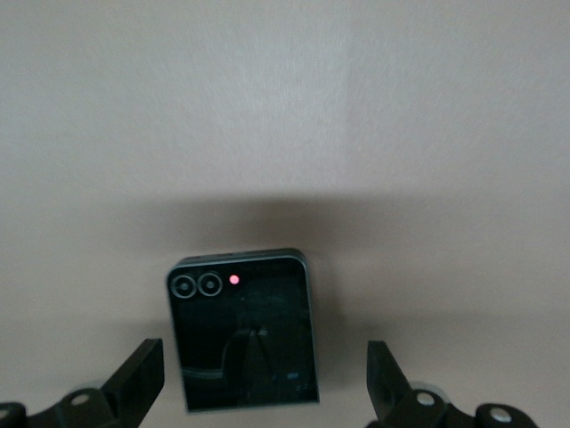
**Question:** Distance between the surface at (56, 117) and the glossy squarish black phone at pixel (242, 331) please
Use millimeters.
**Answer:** Approximately 142mm

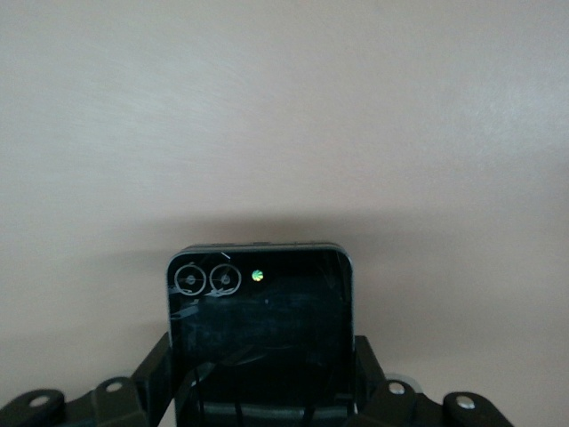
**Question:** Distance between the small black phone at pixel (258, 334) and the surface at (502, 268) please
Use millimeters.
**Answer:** Approximately 185mm

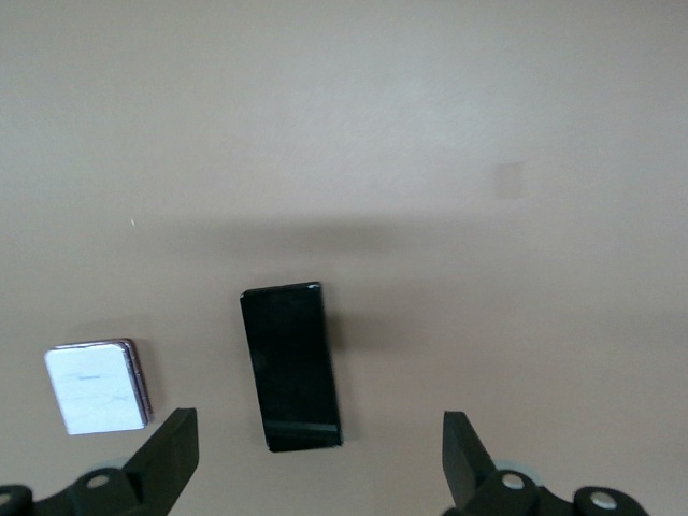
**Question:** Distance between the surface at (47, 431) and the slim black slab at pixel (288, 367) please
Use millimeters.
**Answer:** Approximately 248mm

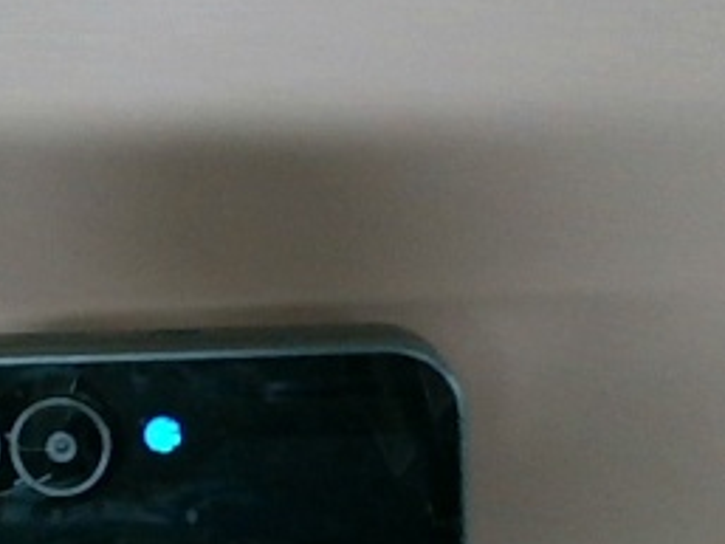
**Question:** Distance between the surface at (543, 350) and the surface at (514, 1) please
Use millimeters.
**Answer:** Approximately 56mm

